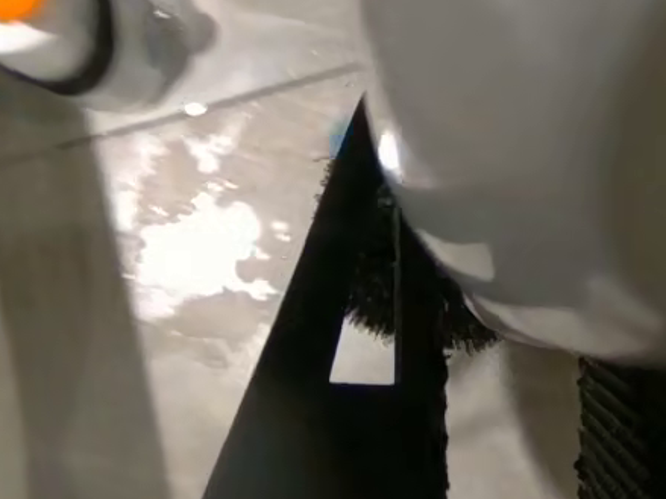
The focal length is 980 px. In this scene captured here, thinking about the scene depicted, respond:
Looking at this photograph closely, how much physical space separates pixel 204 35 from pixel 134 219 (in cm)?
13.4

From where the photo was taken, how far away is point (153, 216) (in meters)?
0.681

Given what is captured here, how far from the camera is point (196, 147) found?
67.7 centimetres

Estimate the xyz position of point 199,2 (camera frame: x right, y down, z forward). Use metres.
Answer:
(-0.092, -0.171, 0.671)

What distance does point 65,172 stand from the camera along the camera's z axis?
68.2 centimetres

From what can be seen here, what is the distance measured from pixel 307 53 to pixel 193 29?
0.262ft

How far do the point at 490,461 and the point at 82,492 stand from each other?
0.276m

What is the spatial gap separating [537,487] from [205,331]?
25.1 centimetres

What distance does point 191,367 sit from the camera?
2.245 feet

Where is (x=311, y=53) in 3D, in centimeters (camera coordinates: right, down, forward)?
(-1.4, -13.6, 67.0)

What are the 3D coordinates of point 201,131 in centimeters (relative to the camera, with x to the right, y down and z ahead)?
(-9.0, -8.3, 67.7)

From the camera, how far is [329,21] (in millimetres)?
667

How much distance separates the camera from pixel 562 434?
2.218ft

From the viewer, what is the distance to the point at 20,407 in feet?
2.260

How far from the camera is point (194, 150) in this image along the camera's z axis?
678mm

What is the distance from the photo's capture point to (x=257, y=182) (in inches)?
26.63

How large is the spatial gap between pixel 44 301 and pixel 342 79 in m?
0.251
